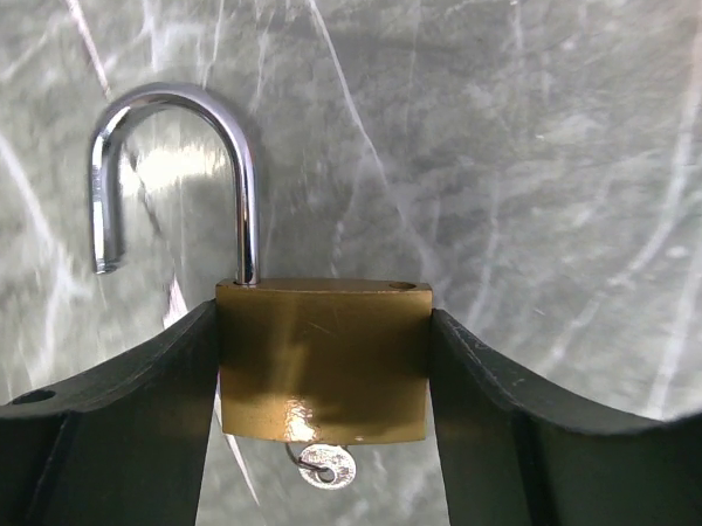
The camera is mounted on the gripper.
the point at (619, 355) vs the point at (411, 437), which is further away
[A] the point at (411, 437)
[B] the point at (619, 355)
B
I need the actual distance from the point at (96, 207) to the point at (253, 488), not the on-screen one.
[A] 80 millimetres
[B] 51 millimetres
[C] 125 millimetres
C
does the point at (363, 39) sit closer to the lens than the point at (253, 488) does
[A] No
[B] Yes
B
What's the depth to the point at (96, 207)?
[A] 601 millimetres
[B] 150 millimetres
[C] 75 millimetres
[D] 300 millimetres
B
distance from camera to the point at (594, 40)?
[A] 102 millimetres
[B] 164 millimetres
B
How far into the scene is the point at (137, 163), counting from the camera?
[A] 319 millimetres
[B] 149 millimetres
B
how far is the point at (137, 163) from the point at (363, 39) in real life
[A] 26 millimetres
[B] 85 millimetres
[C] 47 millimetres
[D] 152 millimetres
B
